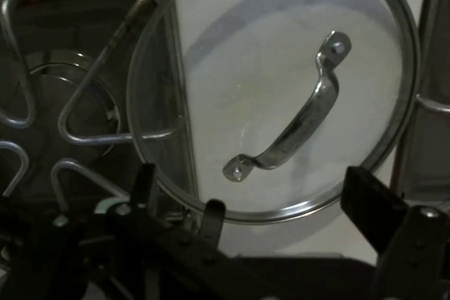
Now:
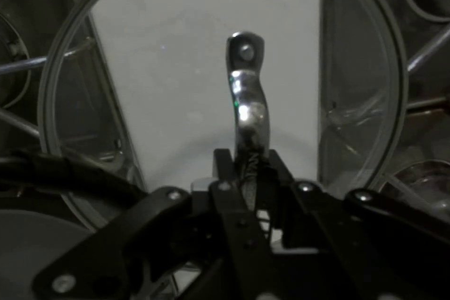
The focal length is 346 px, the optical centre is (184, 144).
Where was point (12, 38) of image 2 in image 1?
[109, 105]
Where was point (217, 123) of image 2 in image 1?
[286, 200]
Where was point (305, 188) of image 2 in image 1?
on the gripper
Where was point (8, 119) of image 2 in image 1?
[99, 181]
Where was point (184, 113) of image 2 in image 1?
[255, 187]
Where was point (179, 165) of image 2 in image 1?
[242, 233]
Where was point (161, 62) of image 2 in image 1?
[243, 141]
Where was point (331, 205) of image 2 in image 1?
on the gripper
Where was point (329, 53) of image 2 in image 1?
[406, 149]
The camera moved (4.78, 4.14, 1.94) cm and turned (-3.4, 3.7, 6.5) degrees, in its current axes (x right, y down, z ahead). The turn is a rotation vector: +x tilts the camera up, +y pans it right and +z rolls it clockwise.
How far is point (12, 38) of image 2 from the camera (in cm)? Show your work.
Match in image 1: (109, 105)
Lens distortion: small
Corrected for the turn = (109, 105) rotated by (3.4, -3.7, -6.5) degrees = (79, 94)
Parallax in x = 79 - 12 = 67 px
Pixels from centre = 79 - 184 = -105 px
Depth = (focal length * move right - pixels from centre * move ahead) / parallax = (346 * 4.78 - (-105) * 1.94) / 67 = (1653.88 - (-203.7)) / 67 = 1857.58 / 67 = 27.7 cm
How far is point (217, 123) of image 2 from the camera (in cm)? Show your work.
Match in image 1: (286, 200)
Lens distortion: small
Corrected for the turn = (286, 200) rotated by (3.4, -3.7, -6.5) degrees = (266, 168)
Parallax in x = 266 - 217 = 49 px
Pixels from centre = 266 - 184 = 82 px
Depth = (focal length * move right - pixels from centre * move ahead) / parallax = (346 * 4.78 - 82 * 1.94) / 49 = (1653.88 - 159.08) / 49 = 1494.8 / 49 = 30.5 cm
